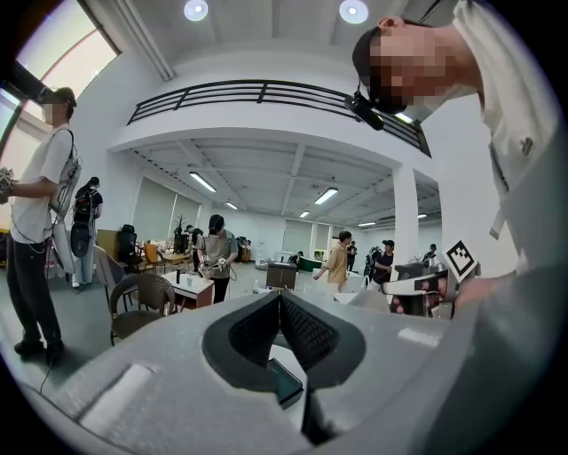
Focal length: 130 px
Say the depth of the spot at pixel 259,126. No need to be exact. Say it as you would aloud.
one hundred forty-two centimetres
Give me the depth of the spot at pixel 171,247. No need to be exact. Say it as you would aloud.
four hundred twenty-three centimetres
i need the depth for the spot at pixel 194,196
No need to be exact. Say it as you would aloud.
four hundred eighty-eight centimetres
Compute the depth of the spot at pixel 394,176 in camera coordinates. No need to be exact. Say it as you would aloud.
one hundred seventy centimetres
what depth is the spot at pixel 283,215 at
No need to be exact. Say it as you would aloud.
five hundred sixty centimetres
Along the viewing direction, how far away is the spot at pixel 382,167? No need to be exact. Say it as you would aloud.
two hundred seventeen centimetres
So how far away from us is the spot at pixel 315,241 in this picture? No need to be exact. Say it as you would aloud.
five hundred thirty-nine centimetres
